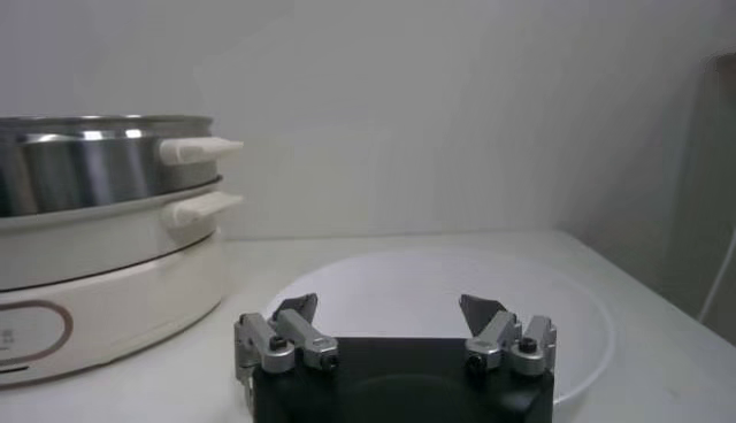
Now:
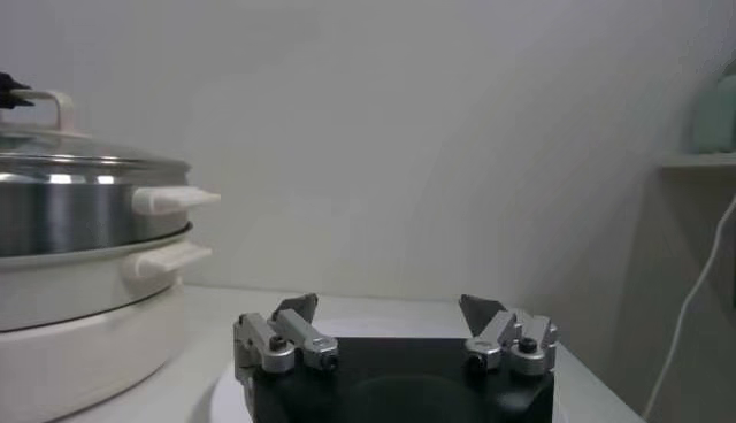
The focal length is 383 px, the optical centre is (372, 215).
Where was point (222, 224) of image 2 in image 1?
[256, 179]
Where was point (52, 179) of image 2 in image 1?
[86, 137]
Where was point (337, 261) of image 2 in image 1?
[370, 203]
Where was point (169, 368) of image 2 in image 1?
[222, 309]
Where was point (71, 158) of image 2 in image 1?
[100, 116]
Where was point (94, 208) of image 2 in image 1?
[128, 161]
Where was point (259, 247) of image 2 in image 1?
[293, 198]
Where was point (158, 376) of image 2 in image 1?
[213, 316]
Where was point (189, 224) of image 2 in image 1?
[219, 175]
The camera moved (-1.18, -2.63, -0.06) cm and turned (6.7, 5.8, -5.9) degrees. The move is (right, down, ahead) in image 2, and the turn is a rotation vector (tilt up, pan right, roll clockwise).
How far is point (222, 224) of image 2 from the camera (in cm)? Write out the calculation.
Same point in image 1: (256, 179)
Lens distortion: small
Corrected for the turn = (256, 179) rotated by (-6.7, -5.8, 5.9) degrees = (215, 209)
Parallax in y = 209 - 224 = -15 px
Pixels from centre = 209 - 215 = -6 px
Depth = (focal length · move down - pixels from centre · move ahead) / parallax = (383 · (-2.63) - (-6) · (-0.06)) / (-15) = (-1007.29 - 0.36) / (-15) = -1007.65 / (-15) = 67.2 cm
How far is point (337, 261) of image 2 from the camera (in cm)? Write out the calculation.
Same point in image 1: (370, 203)
Lens distortion: small
Corrected for the turn = (370, 203) rotated by (-6.7, -5.8, 5.9) degrees = (330, 246)
Parallax in y = 246 - 261 = -15 px
Pixels from centre = 246 - 215 = 31 px
Depth = (focal length · move down - pixels from centre · move ahead) / parallax = (383 · (-2.63) - 31 · (-0.06)) / (-15) = (-1007.29 - (-1.86)) / (-15) = -1005.43 / (-15) = 67.0 cm
